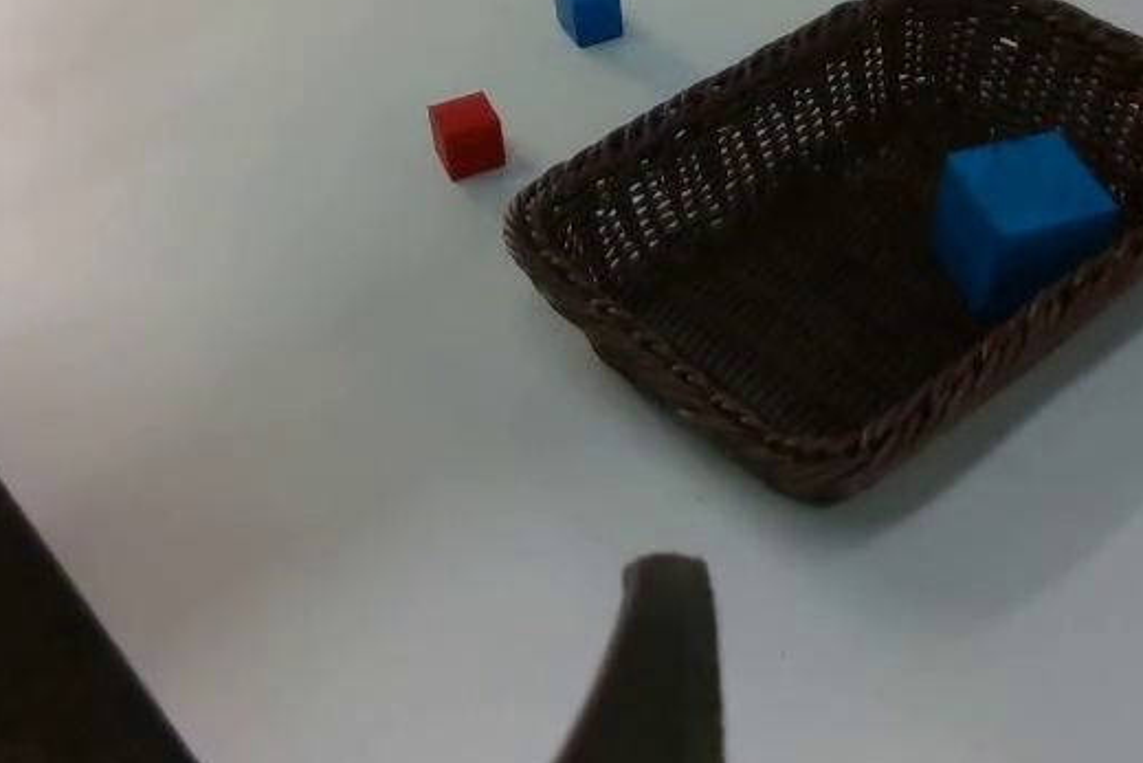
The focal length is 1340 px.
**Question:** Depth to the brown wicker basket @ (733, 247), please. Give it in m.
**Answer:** 0.597 meters

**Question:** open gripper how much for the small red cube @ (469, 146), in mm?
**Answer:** 33 millimeters

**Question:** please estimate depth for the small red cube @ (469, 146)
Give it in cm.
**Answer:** 65.3 centimeters

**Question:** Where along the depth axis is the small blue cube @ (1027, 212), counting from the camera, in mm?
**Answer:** 521 millimeters

